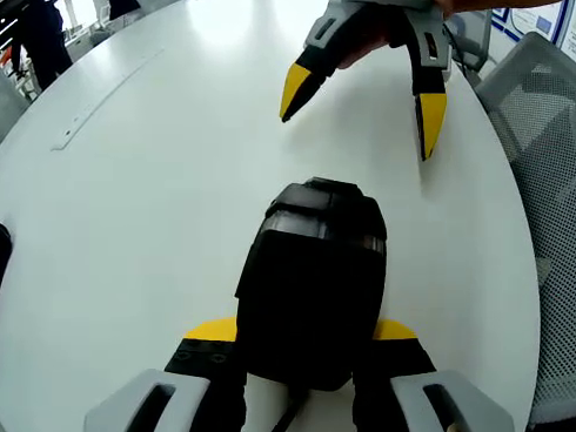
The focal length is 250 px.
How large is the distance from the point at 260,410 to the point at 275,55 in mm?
414

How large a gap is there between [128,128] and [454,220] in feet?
1.205

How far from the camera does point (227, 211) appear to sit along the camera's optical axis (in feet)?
0.608

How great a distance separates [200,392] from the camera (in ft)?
0.177

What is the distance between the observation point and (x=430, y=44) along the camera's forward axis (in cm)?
13.4

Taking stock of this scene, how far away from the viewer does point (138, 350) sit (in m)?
0.133

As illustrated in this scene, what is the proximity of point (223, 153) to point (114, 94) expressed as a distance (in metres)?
0.306

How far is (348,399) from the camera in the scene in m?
0.111

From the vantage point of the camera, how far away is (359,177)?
195 millimetres

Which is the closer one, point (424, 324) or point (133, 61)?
point (424, 324)

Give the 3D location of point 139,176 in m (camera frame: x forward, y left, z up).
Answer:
(0.210, 0.146, 0.036)

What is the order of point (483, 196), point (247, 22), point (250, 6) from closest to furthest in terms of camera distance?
point (483, 196), point (247, 22), point (250, 6)

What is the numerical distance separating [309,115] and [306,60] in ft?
0.216

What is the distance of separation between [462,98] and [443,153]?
0.150m

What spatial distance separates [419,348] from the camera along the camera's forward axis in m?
0.074

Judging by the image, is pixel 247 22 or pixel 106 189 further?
pixel 247 22

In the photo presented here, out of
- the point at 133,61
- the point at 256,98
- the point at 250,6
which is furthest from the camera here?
the point at 250,6

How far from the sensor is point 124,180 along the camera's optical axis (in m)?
0.210

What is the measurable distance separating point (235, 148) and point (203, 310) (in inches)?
5.59

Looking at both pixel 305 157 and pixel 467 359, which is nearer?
pixel 467 359

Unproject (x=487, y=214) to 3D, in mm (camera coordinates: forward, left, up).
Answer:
(170, -177, -1)

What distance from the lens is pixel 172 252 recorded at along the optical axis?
0.558ft

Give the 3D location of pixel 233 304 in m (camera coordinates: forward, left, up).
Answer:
(0.151, 0.036, -0.057)
